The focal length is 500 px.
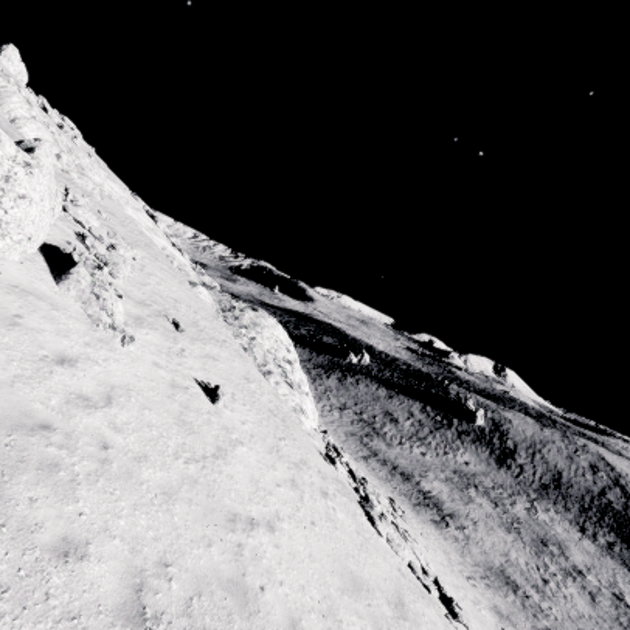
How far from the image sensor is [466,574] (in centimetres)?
3720

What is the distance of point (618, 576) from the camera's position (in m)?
60.9

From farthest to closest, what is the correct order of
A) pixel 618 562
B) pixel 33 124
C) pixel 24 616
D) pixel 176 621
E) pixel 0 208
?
1. pixel 618 562
2. pixel 33 124
3. pixel 0 208
4. pixel 176 621
5. pixel 24 616

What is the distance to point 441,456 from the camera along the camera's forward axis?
71.2 metres

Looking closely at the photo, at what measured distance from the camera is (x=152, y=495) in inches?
315

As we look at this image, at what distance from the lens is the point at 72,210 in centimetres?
1605

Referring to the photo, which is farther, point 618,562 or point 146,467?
point 618,562

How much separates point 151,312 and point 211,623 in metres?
10.5

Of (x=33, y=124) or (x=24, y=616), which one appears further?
(x=33, y=124)

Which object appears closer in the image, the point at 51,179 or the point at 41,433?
the point at 41,433

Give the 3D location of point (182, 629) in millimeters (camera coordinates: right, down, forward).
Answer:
(-1693, 3915, 6321)

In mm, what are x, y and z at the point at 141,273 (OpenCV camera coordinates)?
(-6684, -1591, 18345)

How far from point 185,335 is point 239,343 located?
269 inches

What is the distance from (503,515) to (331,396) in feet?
84.7

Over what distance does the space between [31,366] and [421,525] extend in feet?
131

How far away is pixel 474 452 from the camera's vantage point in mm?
77483

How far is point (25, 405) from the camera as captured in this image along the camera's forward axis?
7178 mm

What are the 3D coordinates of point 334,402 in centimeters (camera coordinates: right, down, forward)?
(236, 1236, 7277)

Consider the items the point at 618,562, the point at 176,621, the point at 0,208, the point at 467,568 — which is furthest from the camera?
the point at 618,562

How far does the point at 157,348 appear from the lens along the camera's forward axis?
13.5 meters

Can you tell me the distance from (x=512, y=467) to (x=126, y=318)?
249ft

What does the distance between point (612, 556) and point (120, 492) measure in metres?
74.5

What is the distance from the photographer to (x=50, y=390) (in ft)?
26.2
